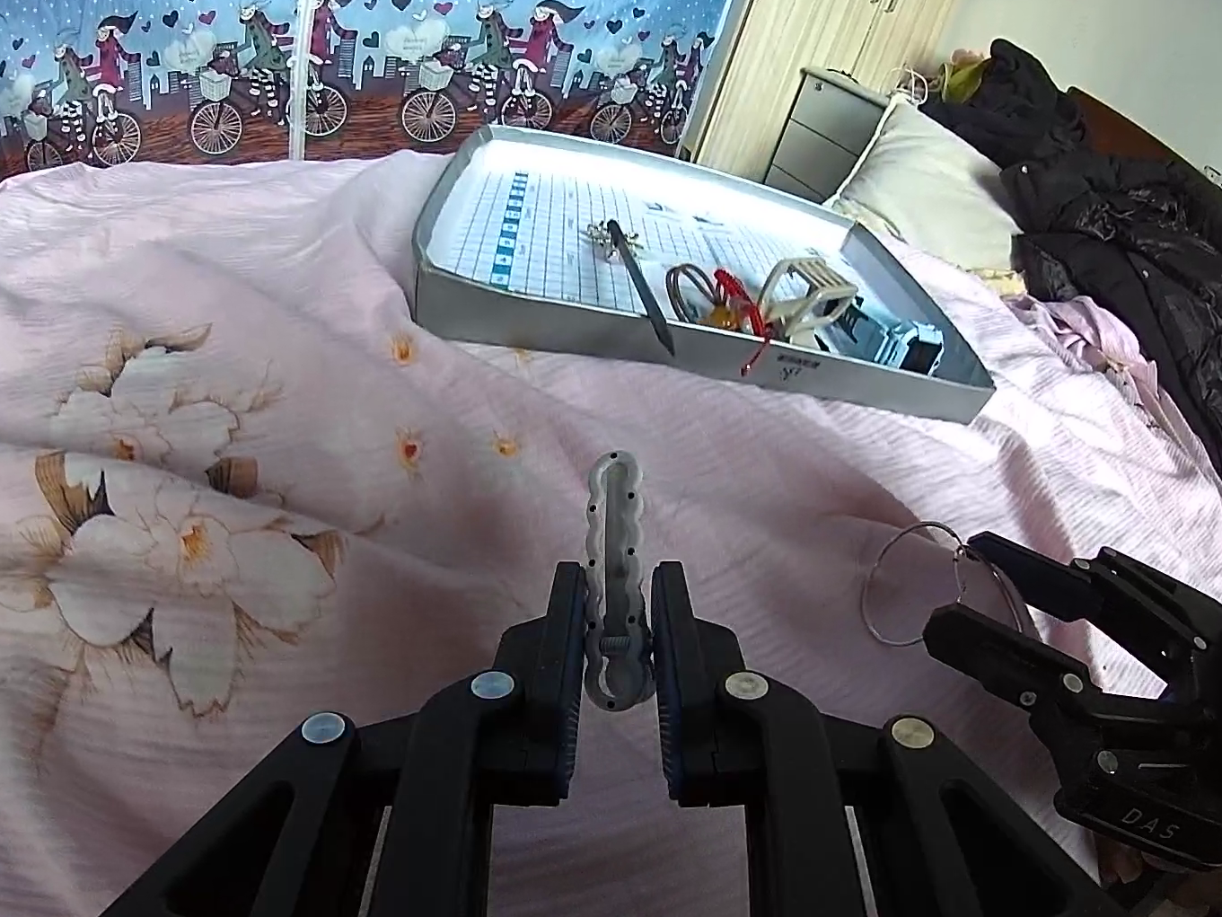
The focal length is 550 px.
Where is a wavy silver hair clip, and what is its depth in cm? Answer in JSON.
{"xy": [615, 551], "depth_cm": 11.5}
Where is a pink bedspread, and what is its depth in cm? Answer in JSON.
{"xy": [251, 336], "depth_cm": 19.2}
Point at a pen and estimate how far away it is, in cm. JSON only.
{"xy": [642, 286], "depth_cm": 24.5}
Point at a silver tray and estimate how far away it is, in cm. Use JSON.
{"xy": [700, 345], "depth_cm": 24.4}
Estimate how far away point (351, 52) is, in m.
0.622
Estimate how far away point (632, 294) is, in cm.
30.5
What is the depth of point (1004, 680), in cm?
11.1
